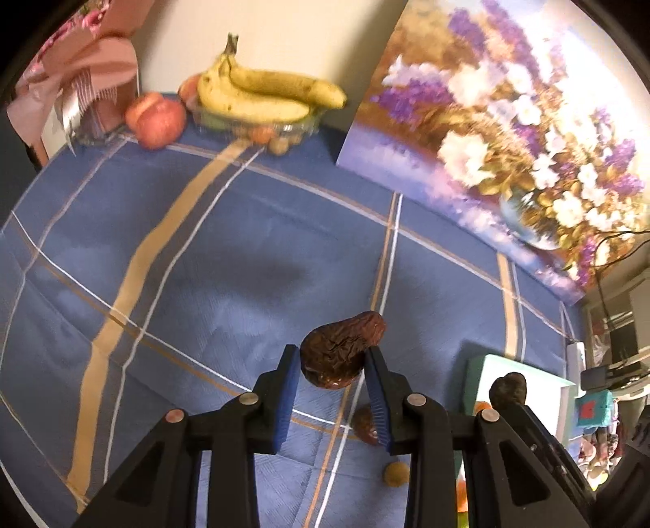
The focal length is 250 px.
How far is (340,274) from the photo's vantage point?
24.4cm

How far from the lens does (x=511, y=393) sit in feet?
0.42

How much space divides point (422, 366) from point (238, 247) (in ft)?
0.71

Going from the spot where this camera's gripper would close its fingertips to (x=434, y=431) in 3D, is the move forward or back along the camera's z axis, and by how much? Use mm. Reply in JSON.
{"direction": "back", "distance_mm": 71}

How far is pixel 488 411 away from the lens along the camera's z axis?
0.06 m

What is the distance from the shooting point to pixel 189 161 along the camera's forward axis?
25.5cm

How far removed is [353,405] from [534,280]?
41.6 centimetres

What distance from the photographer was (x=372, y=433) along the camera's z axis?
173 millimetres

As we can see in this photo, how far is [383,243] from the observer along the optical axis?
273 millimetres

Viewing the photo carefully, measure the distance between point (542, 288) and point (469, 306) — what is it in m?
0.26

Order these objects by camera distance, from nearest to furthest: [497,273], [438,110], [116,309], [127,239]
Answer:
[116,309] < [127,239] < [438,110] < [497,273]

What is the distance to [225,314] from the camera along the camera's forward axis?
0.20 metres

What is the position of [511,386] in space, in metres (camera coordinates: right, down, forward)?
(0.132, 0.073, 0.133)

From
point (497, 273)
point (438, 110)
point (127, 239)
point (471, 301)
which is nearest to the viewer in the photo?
point (127, 239)

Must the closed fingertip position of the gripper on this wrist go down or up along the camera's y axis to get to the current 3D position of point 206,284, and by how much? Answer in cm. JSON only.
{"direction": "up", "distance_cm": 3.5}

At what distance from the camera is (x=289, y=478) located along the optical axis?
0.16 meters

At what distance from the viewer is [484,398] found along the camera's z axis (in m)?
0.23

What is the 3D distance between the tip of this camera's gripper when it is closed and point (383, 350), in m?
0.11

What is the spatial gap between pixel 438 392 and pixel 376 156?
0.29 m

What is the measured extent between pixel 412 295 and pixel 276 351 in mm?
151

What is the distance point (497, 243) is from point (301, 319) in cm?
33.1

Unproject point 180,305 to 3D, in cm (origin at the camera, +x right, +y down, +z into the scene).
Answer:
(-13.0, 1.8, 19.1)

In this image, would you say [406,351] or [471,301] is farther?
[471,301]

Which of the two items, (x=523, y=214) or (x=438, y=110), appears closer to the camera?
(x=438, y=110)

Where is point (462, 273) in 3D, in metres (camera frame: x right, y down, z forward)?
(0.175, -0.015, 0.293)

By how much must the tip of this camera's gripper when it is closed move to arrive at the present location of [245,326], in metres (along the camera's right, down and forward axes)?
(-0.070, 0.000, 0.072)

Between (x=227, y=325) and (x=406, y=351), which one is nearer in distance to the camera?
(x=227, y=325)
